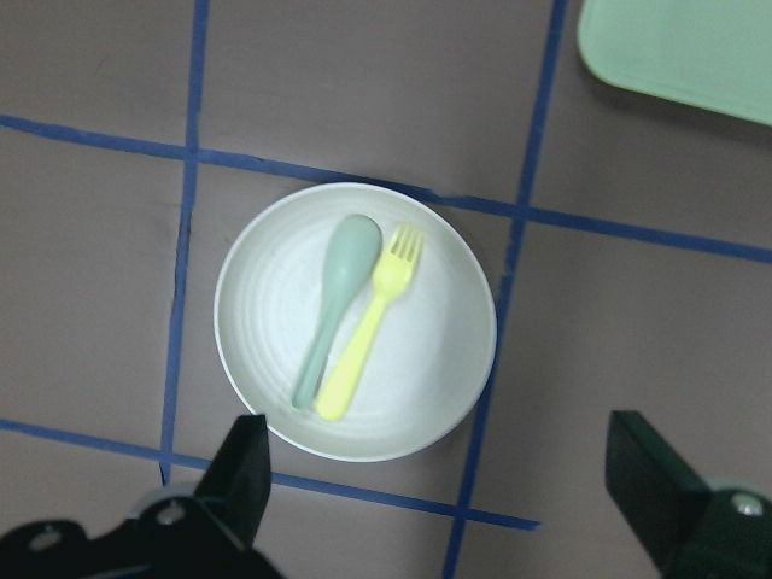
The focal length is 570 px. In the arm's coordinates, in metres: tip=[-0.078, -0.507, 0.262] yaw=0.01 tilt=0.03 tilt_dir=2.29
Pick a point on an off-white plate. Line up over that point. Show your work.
Off-white plate: pixel (430, 361)
Going straight down, the gripper lands at: (427, 277)
Offset right in the image ≈ 0.001 m
Offset up in the image ≈ -0.065 m
Image right, in the arm's axes = (cos(yaw), sin(yaw)) = (cos(0.01), sin(0.01)) = (1.000, 0.010)
Image up, in the arm's axes = (-sin(yaw), cos(yaw)) = (-0.010, 1.000)
Move = offset right × image right + offset up × image up = 0.001 × (1.000, 0.010) + (-0.065) × (-0.010, 1.000) = (0.002, -0.065) m
Target = tip + move = (-0.078, -0.507) + (0.002, -0.065) = (-0.076, -0.572) m
Length of the move = √(0.002² + (-0.065)²) = 0.065 m
Lined up before moving (within 0.02 m)? 0.065 ≥ 0.02, so no
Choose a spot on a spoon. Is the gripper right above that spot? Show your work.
Spoon: pixel (355, 244)
Going straight down, the gripper lands at: (427, 277)
Offset right in the image ≈ -0.051 m
Offset up in the image ≈ 0.027 m
Image right, in the arm's axes = (cos(yaw), sin(yaw)) = (cos(0.01), sin(0.01)) = (1.000, 0.010)
Image up, in the arm's axes = (-sin(yaw), cos(yaw)) = (-0.010, 1.000)
Move = offset right × image right + offset up × image up = -0.051 × (1.000, 0.010) + 0.027 × (-0.010, 1.000) = (-0.051, 0.026) m
Target = tip + move = (-0.078, -0.507) + (-0.051, 0.026) = (-0.129, -0.481) m
Length of the move = √((-0.051)² + 0.026²) = 0.057 m
Lined up (within 0.02 m)? 0.057 ≥ 0.02, so no
